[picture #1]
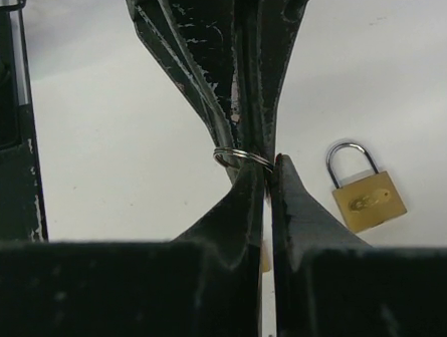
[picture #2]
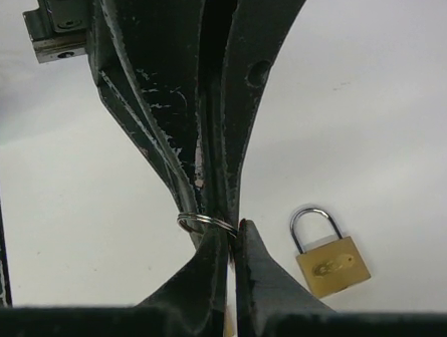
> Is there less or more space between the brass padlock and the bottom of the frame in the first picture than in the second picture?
More
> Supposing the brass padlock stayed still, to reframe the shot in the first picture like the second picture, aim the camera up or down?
Up
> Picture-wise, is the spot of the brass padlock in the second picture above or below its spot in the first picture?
Below
